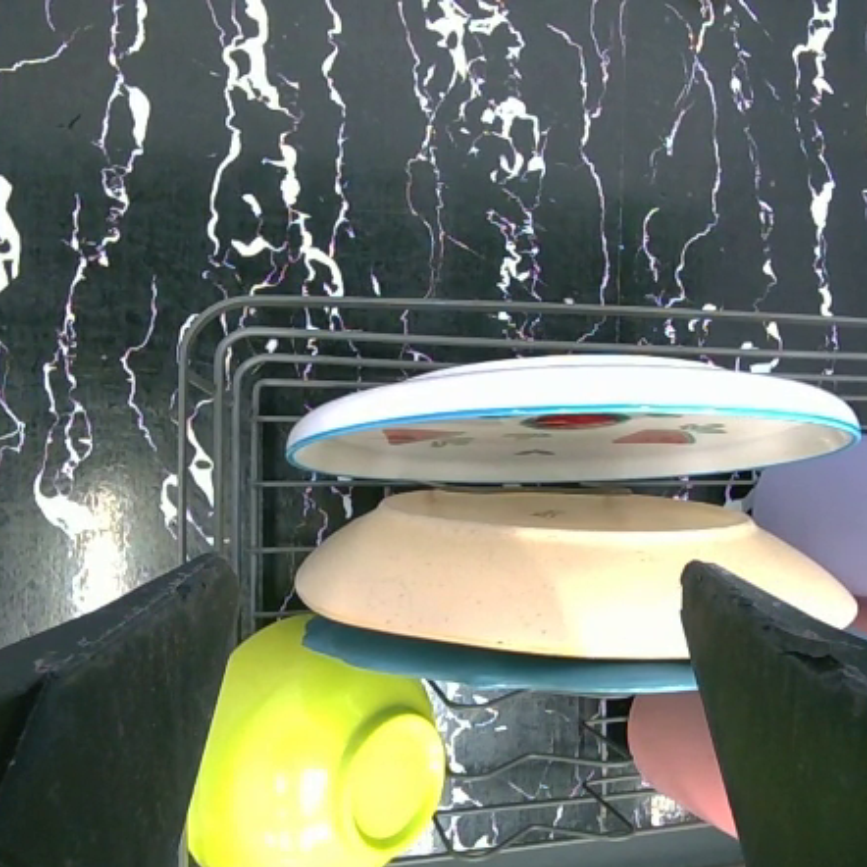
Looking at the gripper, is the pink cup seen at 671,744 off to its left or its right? Right
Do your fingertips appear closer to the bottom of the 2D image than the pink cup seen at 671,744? No
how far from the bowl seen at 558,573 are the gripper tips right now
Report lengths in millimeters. ~65 millimeters
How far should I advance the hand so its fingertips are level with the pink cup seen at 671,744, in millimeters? ~53 millimeters
